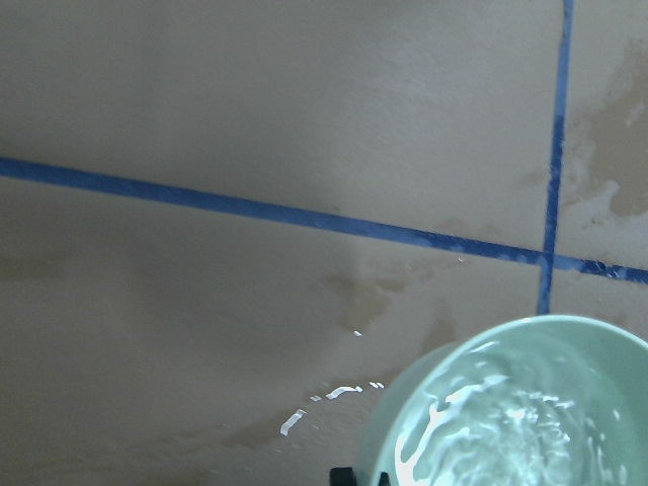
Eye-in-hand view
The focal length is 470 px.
the point at 565,372 vs the point at 388,313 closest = The point at 565,372.
point-to-point distance the point at 388,313–the point at 510,286 = 9.1 centimeters.
camera depth of the point at 545,274 = 32.6 centimeters.
distance camera to the point at 271,280 = 26.9 centimeters.
3D distance between the point at 545,274 and the point at 271,280 = 19.1 centimeters.
the point at 442,335 depth value = 30.0 centimeters.
